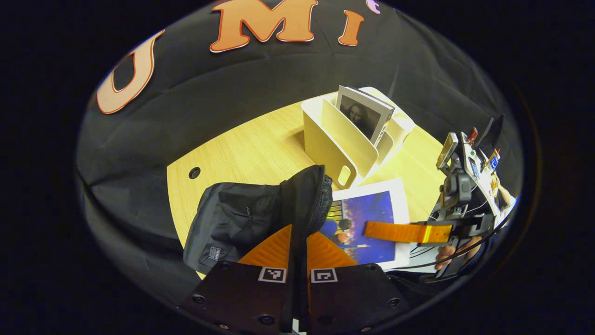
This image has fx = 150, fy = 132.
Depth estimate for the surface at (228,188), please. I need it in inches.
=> 14
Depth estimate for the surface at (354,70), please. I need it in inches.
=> 24
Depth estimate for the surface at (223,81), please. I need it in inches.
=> 14
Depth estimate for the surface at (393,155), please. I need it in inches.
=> 19
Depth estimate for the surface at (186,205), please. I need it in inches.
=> 15
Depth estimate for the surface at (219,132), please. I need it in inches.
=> 22
